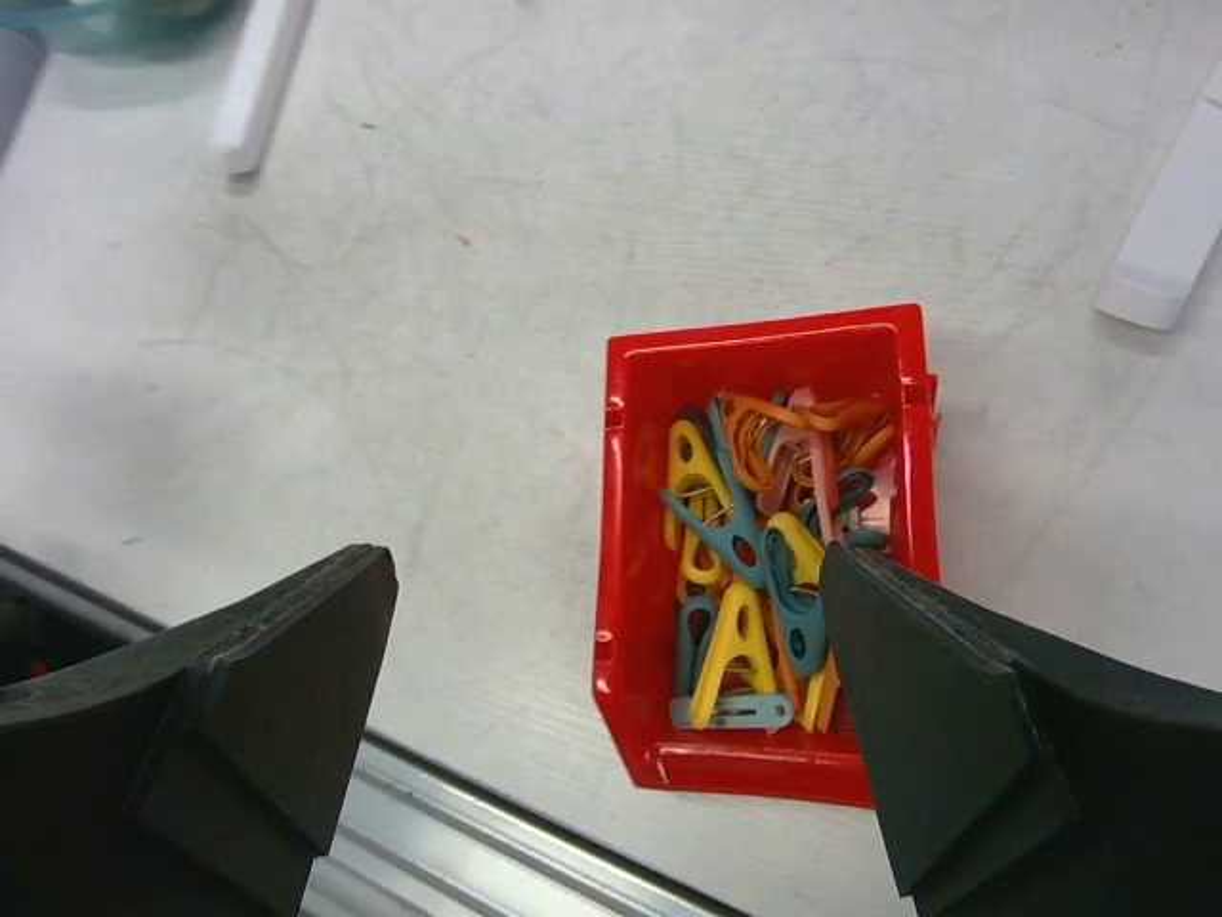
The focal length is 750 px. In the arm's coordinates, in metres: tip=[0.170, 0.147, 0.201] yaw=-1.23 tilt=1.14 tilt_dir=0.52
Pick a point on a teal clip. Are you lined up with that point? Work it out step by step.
Teal clip: at (799, 610)
Where the gripper would land if lowered straight down: (748, 593)
Offset right in the picture ≈ 0.020 m
Offset up in the picture ≈ -0.007 m
Picture right, in the arm's axes = (cos(yaw), sin(yaw)) = (cos(-1.23), sin(-1.23)) = (0.334, -0.942)
Picture up, in the arm's axes = (-sin(yaw), cos(yaw)) = (0.942, 0.334)
Move = offset right × picture right + offset up × picture up = 0.020 × (0.334, -0.942) + (-0.007) × (0.942, 0.334) = (0.000, -0.021) m
New position = tip + move = (0.170, 0.147) + (0.000, -0.021) = (0.170, 0.126) m
Length of the move = √(0.000² + (-0.021)²) = 0.021 m
Lined up (within 0.02 m)? 0.021 ≥ 0.02, so no
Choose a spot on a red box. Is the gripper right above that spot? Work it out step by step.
Red box: at (867, 352)
Where the gripper would land if lowered straight down: (748, 593)
Offset right in the picture ≈ 0.052 m
Offset up in the picture ≈ 0.087 m
Picture right, in the arm's axes = (cos(yaw), sin(yaw)) = (cos(-1.23), sin(-1.23)) = (0.334, -0.942)
Picture up, in the arm's axes = (-sin(yaw), cos(yaw)) = (0.942, 0.334)
Move = offset right × picture right + offset up × picture up = 0.052 × (0.334, -0.942) + 0.087 × (0.942, 0.334) = (0.099, -0.020) m
New position = tip + move = (0.170, 0.147) + (0.099, -0.020) = (0.269, 0.127) m
Length of the move = √(0.099² + (-0.020)²) = 0.101 m
Lined up (within 0.02 m)? 0.101 ≥ 0.02, so no
